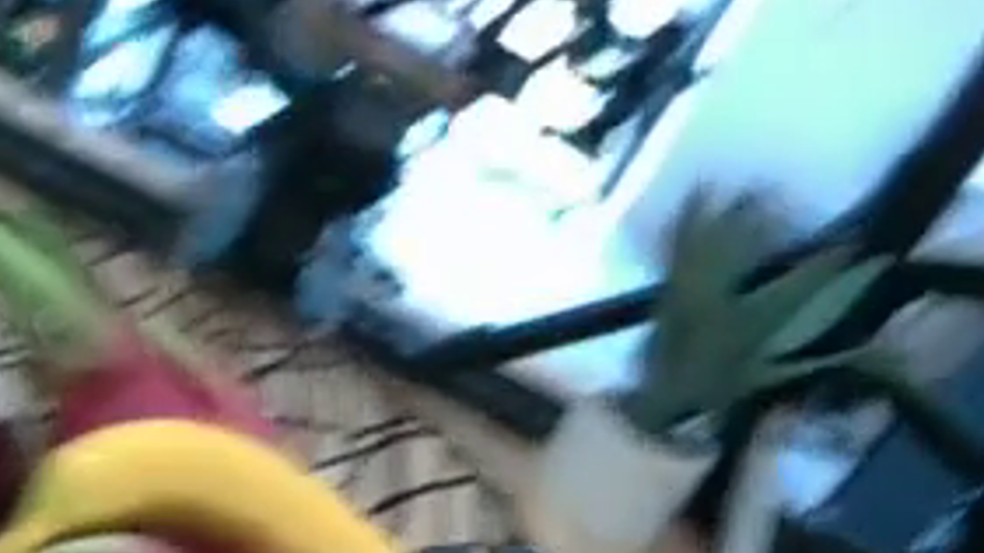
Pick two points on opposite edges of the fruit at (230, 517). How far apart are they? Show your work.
Real size ≈ 12.6 cm
Opposite edges: (27, 492), (385, 537)
Size in the image = sqrt((385 - 27)^2 + (537 - 492)^2) = 361 px
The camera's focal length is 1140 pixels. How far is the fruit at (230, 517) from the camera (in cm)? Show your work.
Depth = focal length * real size / size in the image = 1140 * 12.6 / 361 = 39.8 cm
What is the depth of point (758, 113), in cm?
372.8
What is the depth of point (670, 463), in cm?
72.7
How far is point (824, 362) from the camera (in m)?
0.743
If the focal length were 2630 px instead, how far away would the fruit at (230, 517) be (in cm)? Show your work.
Depth = focal length * real size / size in the image = 2630 * 12.6 / 361 = 91.8 cm
